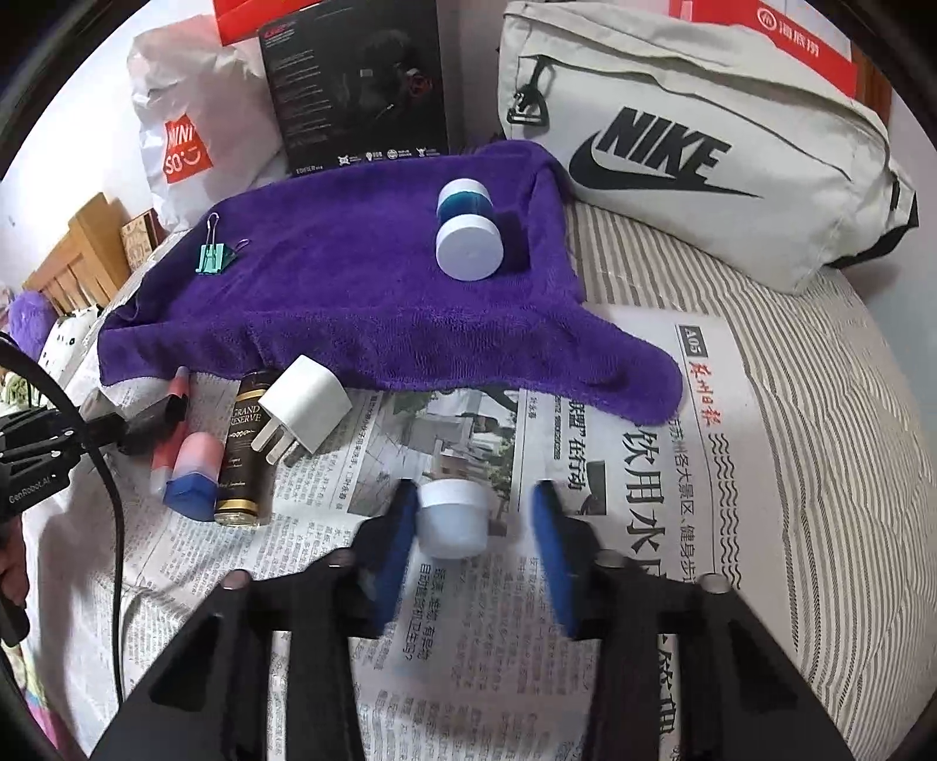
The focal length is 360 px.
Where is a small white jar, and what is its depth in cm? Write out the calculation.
Position in the image: (454, 518)
Edge pixels: (418, 518), (489, 520)
Size in pixels = sqrt((489 - 418)**2 + (520 - 518)**2) = 71 px
Real size ~ 2.2 cm
Distance from the camera = focal length * real size / size in pixels = 360 * 2.2 / 71 = 11.2 cm
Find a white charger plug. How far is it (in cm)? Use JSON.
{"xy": [305, 404], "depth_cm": 12.8}
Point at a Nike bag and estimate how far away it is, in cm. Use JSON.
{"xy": [674, 147], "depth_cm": 17.4}
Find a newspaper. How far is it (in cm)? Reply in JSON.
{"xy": [645, 469], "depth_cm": 12.8}
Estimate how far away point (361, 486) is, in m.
0.13
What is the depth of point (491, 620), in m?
0.10
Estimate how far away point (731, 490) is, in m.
0.12
